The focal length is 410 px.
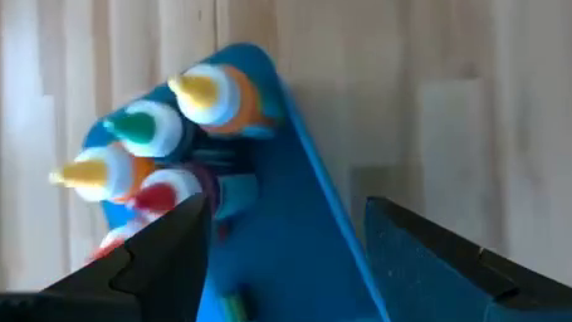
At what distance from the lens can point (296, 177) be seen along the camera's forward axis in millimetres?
262

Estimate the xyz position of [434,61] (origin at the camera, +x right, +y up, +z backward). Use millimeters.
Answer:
(87, 59, -244)

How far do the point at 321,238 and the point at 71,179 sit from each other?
0.150 metres

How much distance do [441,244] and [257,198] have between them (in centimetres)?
18.4

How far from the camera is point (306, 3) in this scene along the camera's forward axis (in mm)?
262

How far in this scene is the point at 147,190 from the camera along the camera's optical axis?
169mm

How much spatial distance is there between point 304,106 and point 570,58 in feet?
0.484

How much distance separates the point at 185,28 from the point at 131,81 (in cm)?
5.7

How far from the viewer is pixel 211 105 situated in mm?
171

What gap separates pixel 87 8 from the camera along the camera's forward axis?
30.3cm

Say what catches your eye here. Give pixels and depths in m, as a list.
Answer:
- blue tub (286, 282): 0.263 m

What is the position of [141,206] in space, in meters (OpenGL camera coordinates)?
(-0.060, -0.019, -0.166)

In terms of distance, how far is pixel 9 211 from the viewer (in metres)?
0.322

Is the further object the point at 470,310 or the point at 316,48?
the point at 316,48

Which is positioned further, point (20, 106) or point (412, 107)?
point (20, 106)

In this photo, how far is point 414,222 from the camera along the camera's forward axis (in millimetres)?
91

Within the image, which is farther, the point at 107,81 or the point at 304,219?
the point at 107,81

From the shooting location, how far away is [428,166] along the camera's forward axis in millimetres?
245
